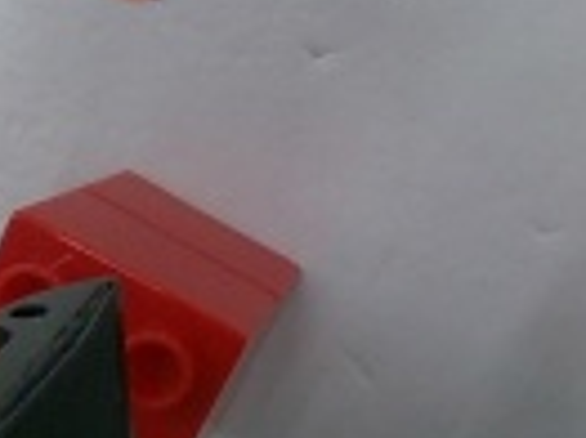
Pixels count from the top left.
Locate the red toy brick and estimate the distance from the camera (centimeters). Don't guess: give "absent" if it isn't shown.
[194, 315], 11.3 cm
